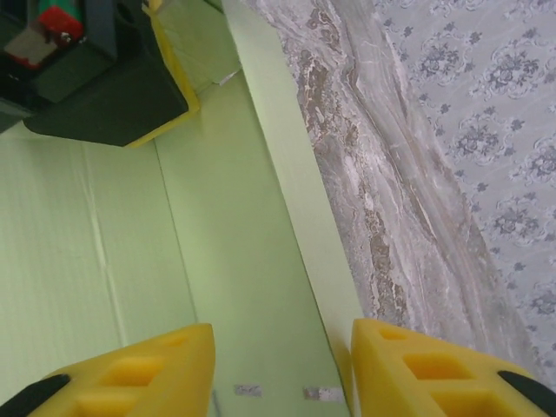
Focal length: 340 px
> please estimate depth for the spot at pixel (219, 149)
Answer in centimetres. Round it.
16 cm
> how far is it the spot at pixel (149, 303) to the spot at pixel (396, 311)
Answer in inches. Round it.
9 in
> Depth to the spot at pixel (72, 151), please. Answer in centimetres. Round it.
16 cm
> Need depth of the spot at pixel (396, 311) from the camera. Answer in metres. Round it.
0.30 m
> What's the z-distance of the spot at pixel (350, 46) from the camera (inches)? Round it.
15 in
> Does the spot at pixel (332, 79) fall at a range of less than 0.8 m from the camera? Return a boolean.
true
